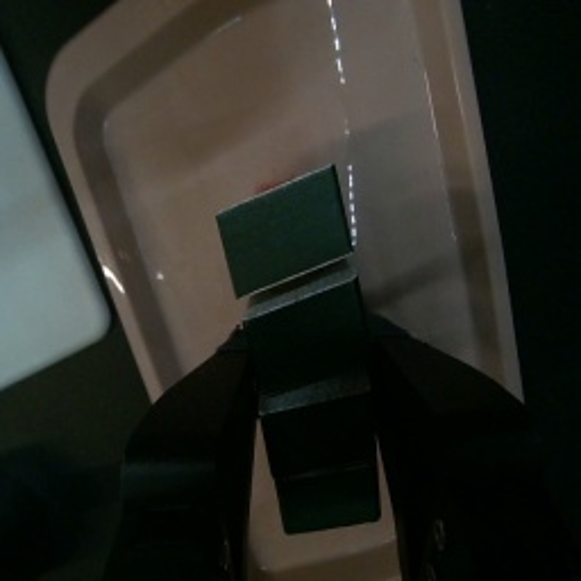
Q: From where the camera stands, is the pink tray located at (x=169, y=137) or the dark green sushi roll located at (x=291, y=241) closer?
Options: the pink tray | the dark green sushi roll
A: the dark green sushi roll
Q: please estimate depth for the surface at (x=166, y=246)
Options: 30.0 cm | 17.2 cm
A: 17.2 cm
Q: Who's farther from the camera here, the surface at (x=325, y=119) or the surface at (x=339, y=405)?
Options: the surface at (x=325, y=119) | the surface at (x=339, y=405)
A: the surface at (x=325, y=119)
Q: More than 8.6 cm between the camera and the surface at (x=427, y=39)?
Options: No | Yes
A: Yes
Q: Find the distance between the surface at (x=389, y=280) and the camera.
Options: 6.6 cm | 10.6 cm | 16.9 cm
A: 16.9 cm
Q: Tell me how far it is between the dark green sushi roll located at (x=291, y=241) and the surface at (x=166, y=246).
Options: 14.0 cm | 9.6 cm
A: 9.6 cm
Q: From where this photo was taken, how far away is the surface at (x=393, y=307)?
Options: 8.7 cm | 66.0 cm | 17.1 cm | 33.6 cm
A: 17.1 cm
